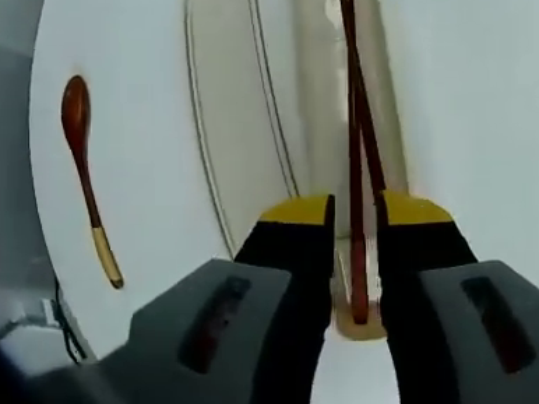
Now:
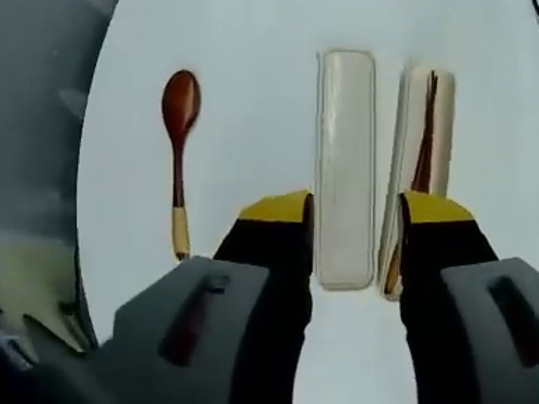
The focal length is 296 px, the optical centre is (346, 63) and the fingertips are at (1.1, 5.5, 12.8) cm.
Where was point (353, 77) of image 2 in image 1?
[221, 0]
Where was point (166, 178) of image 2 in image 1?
[83, 197]
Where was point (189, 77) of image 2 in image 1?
[79, 82]
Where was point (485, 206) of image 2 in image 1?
[513, 133]
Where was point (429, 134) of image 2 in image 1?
[353, 46]
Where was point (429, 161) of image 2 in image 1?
[363, 90]
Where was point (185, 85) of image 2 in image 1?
[76, 93]
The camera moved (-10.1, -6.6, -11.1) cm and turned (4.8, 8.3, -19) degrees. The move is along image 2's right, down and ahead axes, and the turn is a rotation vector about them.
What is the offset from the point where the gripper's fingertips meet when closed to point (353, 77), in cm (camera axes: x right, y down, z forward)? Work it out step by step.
Match in image 1: (221, 0)
Lens distortion: large, but it mostly cancels out here
Without the rotation = (221, 0) rotated by (-4.8, -8.3, 19) degrees = (196, -24)
Parallax in x = 196 − 353 = -157 px
Pixels from centre = 196 − 346 = -150 px
Depth = (focal length × move right − pixels from centre × move ahead) ÷ parallax = (296 × (-10.1) − (-150) × (-11.1)) ÷ (-157) = (-2989.6 − 1665) ÷ (-157) = -4654.6 ÷ (-157) = 29.6 cm
Right of the camera = (x − centre x) × depth ÷ focal length = (353 − 346) × 29.6 ÷ 296 = 0.7 cm
Down from the camera = (y − centre y) × depth ÷ focal length = (77 − 63) × 29.6 ÷ 296 = 1.4 cm
Offset = (right, down, depth) − fingertips = (0.7, 1.4, 29.6) − (1.1, 5.5, 12.8) = (-0.4, -4.1, 16.8) cm
Between the fingers? no
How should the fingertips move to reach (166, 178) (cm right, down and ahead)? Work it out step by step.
Match in image 1: (83, 197)
Lens distortion: too large to triangulate
Depth ≈ 22.3 cm
Right of the camera ≈ -16.7 cm
Down from the camera ≈ 10.7 cm
Offset = (right, down, depth) − fingertips = (-16.7, 10.7, 22.3) − (1.1, 5.5, 12.8) = (-17.8, 5.2, 9.5) cm
Between the fingers? no
